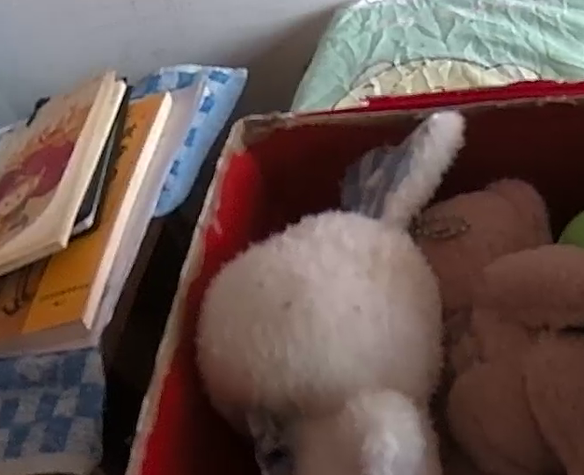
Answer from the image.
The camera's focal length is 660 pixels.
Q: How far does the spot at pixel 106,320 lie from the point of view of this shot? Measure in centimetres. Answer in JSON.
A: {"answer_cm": 39.9}
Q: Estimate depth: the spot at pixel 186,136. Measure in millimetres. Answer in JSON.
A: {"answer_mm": 522}
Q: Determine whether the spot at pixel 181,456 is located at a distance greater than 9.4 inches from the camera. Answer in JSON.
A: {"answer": false}
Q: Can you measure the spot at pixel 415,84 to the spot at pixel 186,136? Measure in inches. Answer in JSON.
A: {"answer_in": 7.3}
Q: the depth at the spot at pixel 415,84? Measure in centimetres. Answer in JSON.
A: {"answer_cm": 46.6}
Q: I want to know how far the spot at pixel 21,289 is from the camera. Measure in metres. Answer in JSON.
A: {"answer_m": 0.434}
